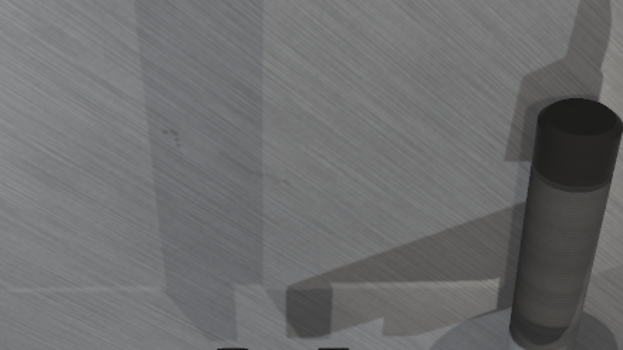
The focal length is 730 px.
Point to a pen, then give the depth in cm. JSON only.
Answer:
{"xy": [556, 251], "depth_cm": 10.7}

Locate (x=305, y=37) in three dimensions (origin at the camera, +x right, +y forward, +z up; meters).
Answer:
(-0.001, 0.095, 0.018)

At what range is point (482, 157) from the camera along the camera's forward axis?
0.356 ft

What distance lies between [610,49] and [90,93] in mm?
70

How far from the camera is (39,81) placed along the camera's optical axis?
0.318 ft

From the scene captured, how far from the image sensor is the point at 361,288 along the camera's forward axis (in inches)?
4.92

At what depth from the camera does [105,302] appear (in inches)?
4.91

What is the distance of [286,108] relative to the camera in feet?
0.333

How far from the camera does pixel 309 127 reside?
4.08 inches

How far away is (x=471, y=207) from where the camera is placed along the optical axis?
11.4cm

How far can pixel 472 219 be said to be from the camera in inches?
4.57

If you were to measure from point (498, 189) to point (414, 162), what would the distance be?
1.4 cm

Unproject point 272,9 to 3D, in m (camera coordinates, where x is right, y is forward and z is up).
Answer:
(-0.005, 0.092, 0.021)
